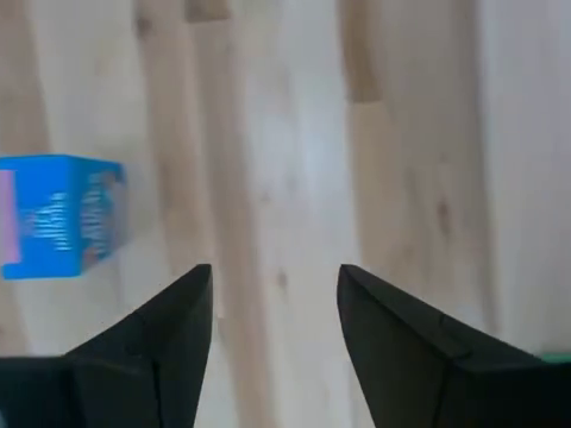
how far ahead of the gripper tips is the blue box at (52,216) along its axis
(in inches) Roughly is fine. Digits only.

4

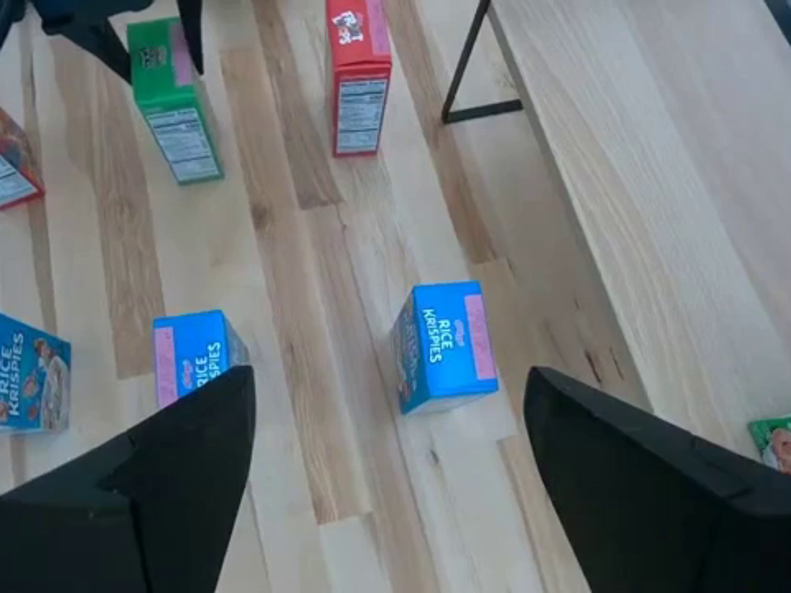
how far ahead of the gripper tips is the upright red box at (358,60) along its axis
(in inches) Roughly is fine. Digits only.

13

